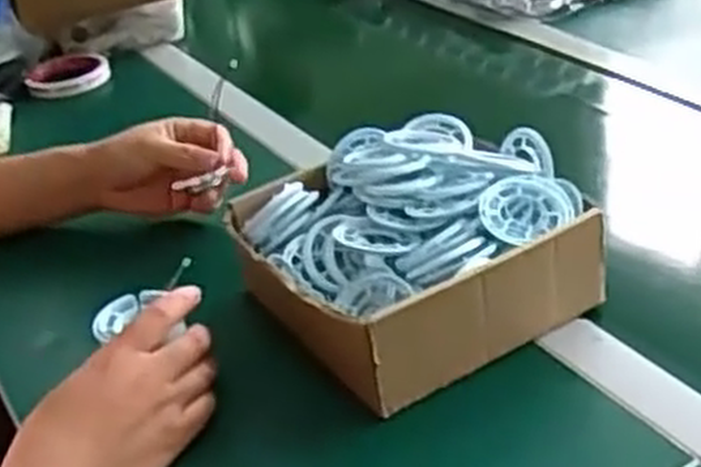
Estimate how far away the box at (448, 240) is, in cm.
69.7
